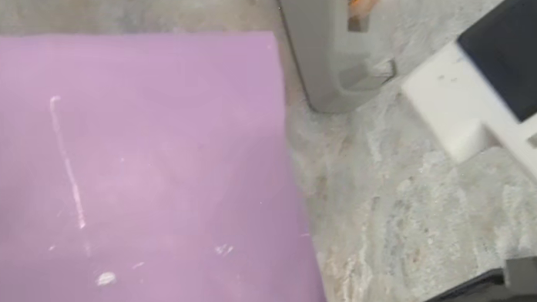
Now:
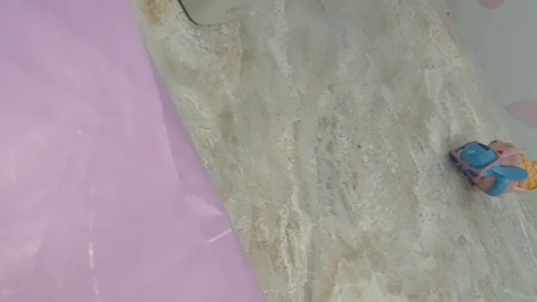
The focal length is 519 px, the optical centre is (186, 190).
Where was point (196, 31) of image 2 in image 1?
[313, 115]
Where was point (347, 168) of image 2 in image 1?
[412, 244]
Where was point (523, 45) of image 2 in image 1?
out of view
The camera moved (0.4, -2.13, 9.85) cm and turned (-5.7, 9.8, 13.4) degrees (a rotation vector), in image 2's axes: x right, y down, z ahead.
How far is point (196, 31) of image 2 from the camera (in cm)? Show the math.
Same point in image 1: (313, 115)
Lens distortion: small, but non-square pixels can throw off triangulation
Depth ≈ 25.6 cm
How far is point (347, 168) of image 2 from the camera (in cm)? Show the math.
Same point in image 1: (412, 244)
Lens distortion: small
With the camera's turn undone = (412, 244) rotated by (5.7, -9.8, -13.4) degrees = (313, 150)
Shift in x = 313 − 347 = -34 px
Pixels from centre = 313 − 186 = 127 px
Depth = (focal length × move right − pixels from centre × move ahead) / shift = (519 × 0.4 − 127 × 9.85) / (-34) = (207.6 − 1250.95) / (-34) = -1043.35 / (-34) = 30.7 cm
